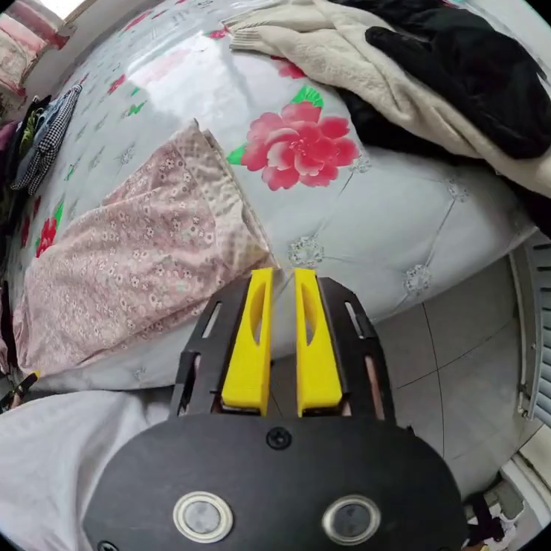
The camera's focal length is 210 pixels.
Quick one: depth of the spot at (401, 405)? 762 mm.
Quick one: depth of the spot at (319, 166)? 177 mm.
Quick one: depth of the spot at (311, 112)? 181 mm.
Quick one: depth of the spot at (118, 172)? 234 mm.
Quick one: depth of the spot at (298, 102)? 184 mm.
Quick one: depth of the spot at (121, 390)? 235 mm.
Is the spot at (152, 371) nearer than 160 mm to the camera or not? No.
